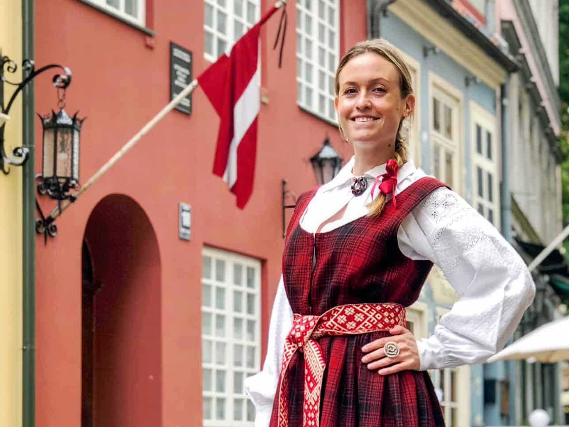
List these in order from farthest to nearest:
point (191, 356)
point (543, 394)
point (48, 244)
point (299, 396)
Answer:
1. point (543, 394)
2. point (191, 356)
3. point (48, 244)
4. point (299, 396)

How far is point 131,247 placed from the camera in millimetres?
10410

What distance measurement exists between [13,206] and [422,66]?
30.5ft

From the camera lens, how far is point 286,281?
3874mm

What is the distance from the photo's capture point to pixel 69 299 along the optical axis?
9.02 m

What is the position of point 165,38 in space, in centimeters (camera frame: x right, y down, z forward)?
(-86, -127, 1042)

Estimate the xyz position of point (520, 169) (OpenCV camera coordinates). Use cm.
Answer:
(431, -81, 2635)

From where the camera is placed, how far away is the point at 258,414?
3.99 m

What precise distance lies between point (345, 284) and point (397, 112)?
49 centimetres

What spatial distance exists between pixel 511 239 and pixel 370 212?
1906cm

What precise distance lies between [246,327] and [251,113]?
2855mm

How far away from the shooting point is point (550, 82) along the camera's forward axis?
104 feet

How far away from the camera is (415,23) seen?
16.8 meters

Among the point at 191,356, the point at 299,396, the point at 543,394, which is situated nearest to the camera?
the point at 299,396

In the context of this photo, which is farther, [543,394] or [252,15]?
[543,394]

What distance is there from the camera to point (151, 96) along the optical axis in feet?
33.4

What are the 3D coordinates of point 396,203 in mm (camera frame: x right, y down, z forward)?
(292, -26, 3757)

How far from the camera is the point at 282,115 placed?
12.6 meters

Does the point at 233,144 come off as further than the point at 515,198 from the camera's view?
No

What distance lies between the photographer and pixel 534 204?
94.6 ft

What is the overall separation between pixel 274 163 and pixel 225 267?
1279 millimetres

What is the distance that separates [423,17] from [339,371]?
44.5ft

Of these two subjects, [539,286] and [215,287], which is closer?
[215,287]
